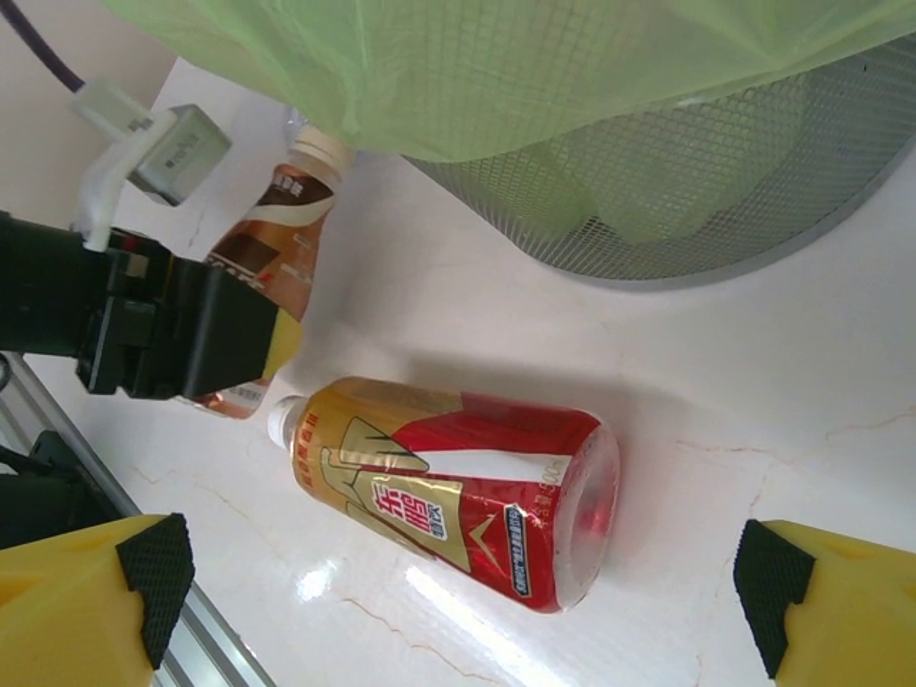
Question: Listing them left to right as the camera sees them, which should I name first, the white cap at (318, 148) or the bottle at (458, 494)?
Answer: the white cap

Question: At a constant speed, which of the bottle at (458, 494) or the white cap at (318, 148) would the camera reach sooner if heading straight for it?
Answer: the bottle

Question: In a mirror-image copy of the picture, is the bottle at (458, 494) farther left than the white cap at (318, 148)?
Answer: yes

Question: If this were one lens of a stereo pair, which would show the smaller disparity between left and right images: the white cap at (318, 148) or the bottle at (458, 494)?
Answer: the white cap

